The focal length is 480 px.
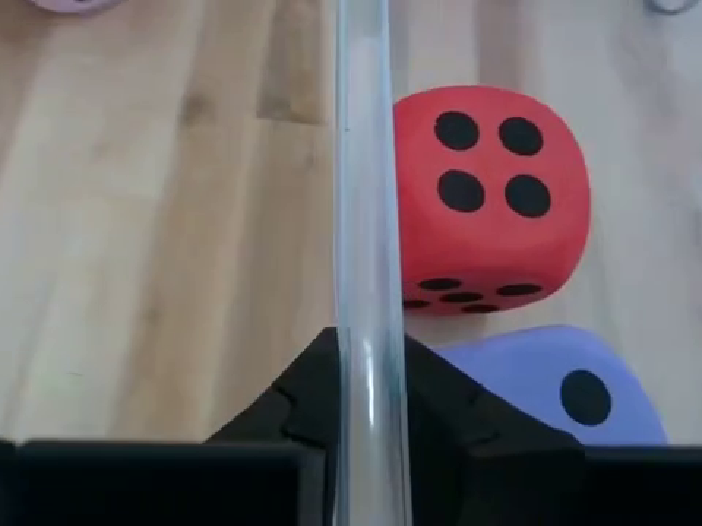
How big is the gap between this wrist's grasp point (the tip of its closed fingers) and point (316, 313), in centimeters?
13.1

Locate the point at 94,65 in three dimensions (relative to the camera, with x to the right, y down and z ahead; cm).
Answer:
(-15.2, -11.7, 27.1)

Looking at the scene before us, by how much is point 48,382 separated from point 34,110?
0.15 m

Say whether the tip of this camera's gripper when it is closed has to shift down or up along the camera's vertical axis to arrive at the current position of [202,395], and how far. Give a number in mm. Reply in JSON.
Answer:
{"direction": "down", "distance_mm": 43}

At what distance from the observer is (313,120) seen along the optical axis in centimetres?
27.7

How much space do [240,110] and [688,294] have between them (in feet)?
0.88

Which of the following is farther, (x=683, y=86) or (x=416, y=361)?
(x=683, y=86)

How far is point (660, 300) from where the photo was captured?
266 mm

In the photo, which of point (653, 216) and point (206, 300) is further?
point (653, 216)

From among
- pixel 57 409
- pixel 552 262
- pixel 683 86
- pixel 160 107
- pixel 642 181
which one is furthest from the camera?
pixel 683 86

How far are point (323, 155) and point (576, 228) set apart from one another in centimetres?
14.3

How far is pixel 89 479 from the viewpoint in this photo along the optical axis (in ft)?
0.11

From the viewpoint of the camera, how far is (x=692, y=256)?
0.28 meters

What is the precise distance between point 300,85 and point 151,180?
0.10 m

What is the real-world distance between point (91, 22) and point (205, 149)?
116mm

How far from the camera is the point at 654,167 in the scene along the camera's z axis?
29.6cm

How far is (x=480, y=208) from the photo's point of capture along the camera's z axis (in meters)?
0.17

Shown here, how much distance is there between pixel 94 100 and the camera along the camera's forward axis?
26.3 cm

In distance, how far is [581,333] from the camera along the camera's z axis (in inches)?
6.61

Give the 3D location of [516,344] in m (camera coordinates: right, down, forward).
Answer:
(0.054, 0.027, 0.162)

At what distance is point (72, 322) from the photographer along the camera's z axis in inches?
8.70

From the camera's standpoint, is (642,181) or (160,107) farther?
(642,181)

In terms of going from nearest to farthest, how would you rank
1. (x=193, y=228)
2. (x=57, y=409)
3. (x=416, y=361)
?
(x=416, y=361)
(x=57, y=409)
(x=193, y=228)

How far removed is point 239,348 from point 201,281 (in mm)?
40

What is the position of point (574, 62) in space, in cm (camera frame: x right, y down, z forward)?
(14.3, -13.0, 31.7)

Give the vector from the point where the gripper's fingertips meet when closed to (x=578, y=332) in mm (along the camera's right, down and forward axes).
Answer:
(75, 5, 59)

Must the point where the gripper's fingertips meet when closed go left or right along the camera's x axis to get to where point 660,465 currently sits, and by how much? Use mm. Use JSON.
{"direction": "right", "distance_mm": 20}
